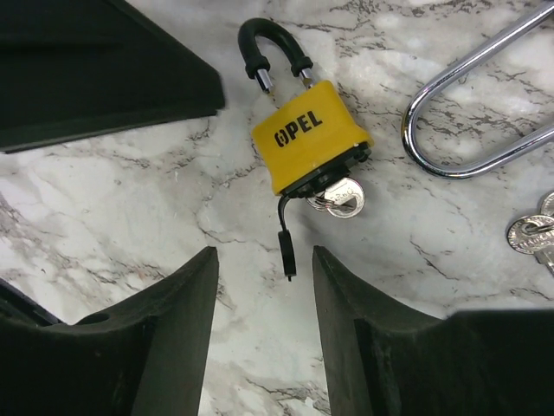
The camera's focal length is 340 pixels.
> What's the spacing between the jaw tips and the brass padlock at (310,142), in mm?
The Euclidean distance from the gripper fingertips to the brass padlock at (310,142) is 52 mm.
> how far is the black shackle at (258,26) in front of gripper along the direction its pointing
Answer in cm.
For the fingertips to be even with the black shackle at (258,26), the arm must advance 9.0 cm.
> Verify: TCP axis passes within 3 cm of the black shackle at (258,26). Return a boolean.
false
